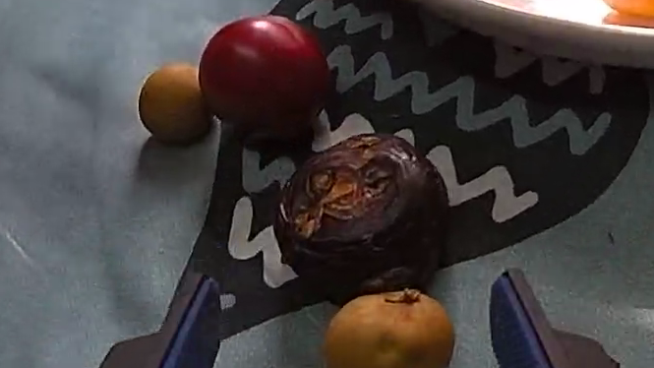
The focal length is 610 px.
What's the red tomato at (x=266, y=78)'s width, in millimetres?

40

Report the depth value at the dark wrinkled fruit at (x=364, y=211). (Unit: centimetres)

14.3

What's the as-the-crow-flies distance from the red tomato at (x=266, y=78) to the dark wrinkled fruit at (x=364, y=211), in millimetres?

55

